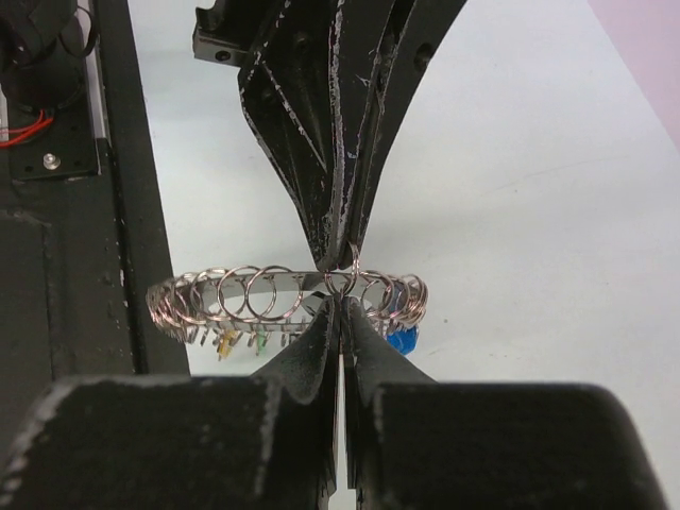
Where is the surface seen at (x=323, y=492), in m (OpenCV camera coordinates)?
(-0.004, 0.046, 0.080)

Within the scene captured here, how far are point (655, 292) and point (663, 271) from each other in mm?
36

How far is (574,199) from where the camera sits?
522mm

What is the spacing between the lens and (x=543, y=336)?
0.446 meters

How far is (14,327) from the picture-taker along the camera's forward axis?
34.0cm

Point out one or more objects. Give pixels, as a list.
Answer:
- blue tag (402, 340)

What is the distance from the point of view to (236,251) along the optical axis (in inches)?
16.02

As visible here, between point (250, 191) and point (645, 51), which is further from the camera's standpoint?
point (645, 51)

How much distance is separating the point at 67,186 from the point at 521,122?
0.535 metres

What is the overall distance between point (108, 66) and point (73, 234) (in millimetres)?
207

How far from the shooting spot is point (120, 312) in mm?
362

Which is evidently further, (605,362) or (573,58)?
(573,58)

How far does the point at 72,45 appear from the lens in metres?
0.406

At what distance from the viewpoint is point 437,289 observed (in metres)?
0.440

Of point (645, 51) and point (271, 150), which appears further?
point (645, 51)

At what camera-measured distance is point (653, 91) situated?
0.614 meters

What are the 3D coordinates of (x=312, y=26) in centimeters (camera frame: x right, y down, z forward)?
(-1.1, -8.1, 14.4)

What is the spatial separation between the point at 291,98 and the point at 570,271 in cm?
43.8
